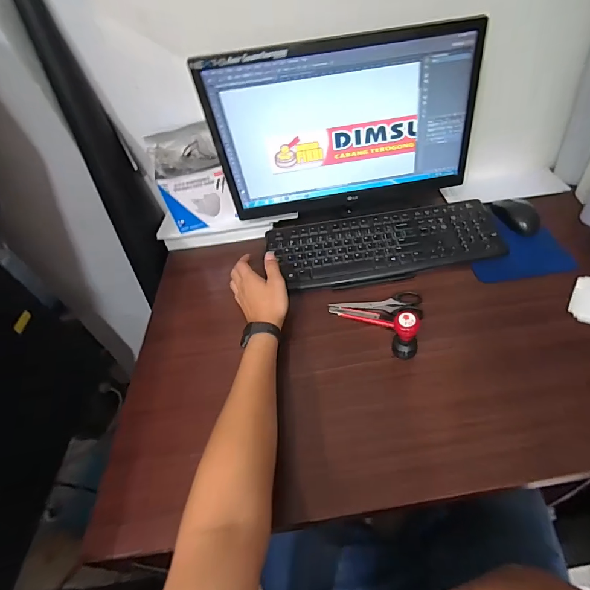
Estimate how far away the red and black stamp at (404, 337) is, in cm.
49.8
